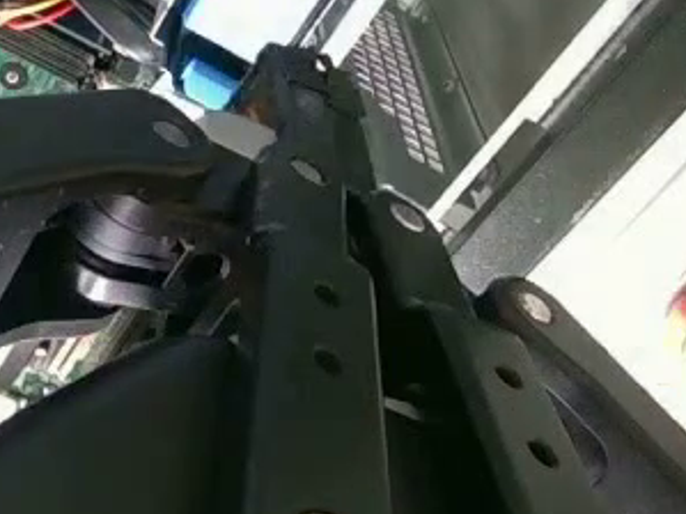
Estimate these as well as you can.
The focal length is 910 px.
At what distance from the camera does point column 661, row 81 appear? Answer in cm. 18.9cm
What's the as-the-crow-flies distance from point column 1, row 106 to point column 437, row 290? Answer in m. 0.056m
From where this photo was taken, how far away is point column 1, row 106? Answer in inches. 3.8in
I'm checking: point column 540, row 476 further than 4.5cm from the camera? yes
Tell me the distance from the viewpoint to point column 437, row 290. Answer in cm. 11.5cm
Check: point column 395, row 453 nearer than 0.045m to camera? no
